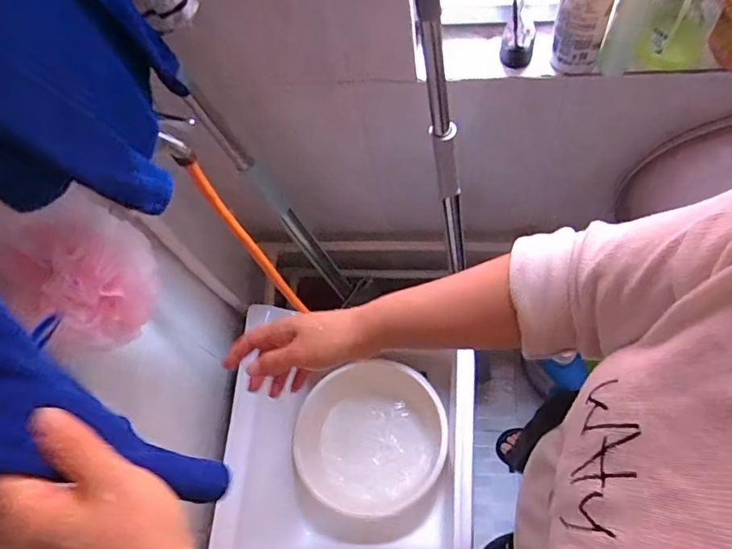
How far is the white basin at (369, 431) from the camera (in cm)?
109.6
